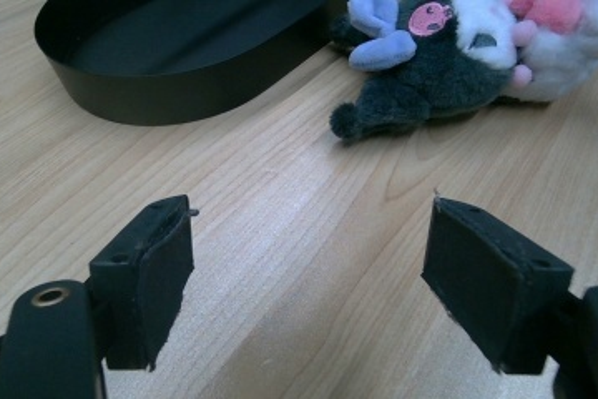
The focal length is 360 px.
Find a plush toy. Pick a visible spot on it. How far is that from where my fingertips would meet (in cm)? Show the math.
Where the fingertips would meet: at (304, 223), depth ≈ 11.4 cm
Plush toy: at (434, 47), depth ≈ 15.6 cm
Forward = object depth - fingertip depth = 15.6 - 11.4 = 4.2 cm
Right of the fingertips ≈ 6.0 cm
Down from the fingertips ≈ -7.4 cm
Straight-line distance = sqrt(forward^2 + right^2 + down^2) = sqrt(4.2^2 + 6.0^2 + (-7.4)^2) = 10.4 cm
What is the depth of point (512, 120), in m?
0.18
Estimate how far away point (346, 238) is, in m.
0.15
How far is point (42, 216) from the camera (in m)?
0.16
